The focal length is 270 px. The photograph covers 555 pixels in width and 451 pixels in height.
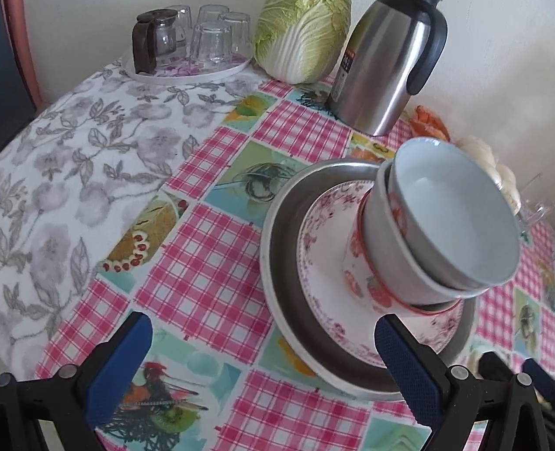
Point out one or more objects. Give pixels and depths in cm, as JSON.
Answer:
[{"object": "flowered plate", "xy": [326, 259], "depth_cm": 23.4}, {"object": "wide steel dish", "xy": [278, 207], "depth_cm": 22.0}, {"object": "steel thermos jug", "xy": [387, 58], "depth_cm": 30.4}, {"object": "cabbage", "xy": [304, 32], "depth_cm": 32.4}]

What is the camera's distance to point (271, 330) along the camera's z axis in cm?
22.2

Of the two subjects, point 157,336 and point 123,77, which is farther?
point 123,77

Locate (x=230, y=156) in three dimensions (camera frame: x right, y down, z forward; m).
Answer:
(-0.058, -0.086, 0.319)

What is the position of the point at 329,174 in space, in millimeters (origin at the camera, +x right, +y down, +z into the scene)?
(51, -50, 255)

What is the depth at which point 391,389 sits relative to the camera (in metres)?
0.157

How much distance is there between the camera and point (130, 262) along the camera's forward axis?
0.226m

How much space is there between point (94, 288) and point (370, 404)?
28.3 centimetres

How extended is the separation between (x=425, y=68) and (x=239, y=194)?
28.1cm

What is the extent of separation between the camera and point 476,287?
0.115m

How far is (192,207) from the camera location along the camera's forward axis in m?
0.271

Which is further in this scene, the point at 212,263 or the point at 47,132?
the point at 47,132

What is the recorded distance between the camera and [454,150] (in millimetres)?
168

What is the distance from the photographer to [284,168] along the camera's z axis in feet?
1.068

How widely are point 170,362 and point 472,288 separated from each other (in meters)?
0.225

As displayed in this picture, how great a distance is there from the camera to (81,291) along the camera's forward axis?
0.652ft

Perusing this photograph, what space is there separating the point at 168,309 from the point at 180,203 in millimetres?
113
